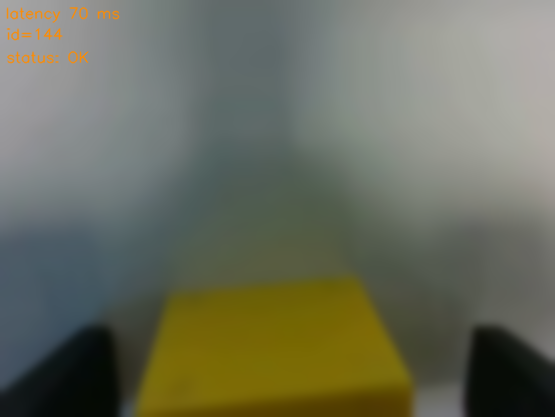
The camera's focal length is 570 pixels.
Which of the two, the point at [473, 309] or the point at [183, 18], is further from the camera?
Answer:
The point at [473, 309]
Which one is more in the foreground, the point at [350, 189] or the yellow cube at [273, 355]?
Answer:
The yellow cube at [273, 355]
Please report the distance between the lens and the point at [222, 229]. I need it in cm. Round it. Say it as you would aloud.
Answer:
Thirteen centimetres
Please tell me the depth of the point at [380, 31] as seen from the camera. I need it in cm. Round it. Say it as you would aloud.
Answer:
Twelve centimetres
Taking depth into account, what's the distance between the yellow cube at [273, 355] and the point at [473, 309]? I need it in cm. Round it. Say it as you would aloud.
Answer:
Six centimetres
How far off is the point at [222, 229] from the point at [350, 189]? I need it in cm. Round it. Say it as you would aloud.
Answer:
Three centimetres
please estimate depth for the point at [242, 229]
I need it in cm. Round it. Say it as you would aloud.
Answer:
Thirteen centimetres
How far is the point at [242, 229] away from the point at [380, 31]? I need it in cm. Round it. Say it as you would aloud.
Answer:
Five centimetres
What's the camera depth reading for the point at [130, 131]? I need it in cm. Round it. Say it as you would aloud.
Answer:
Twelve centimetres
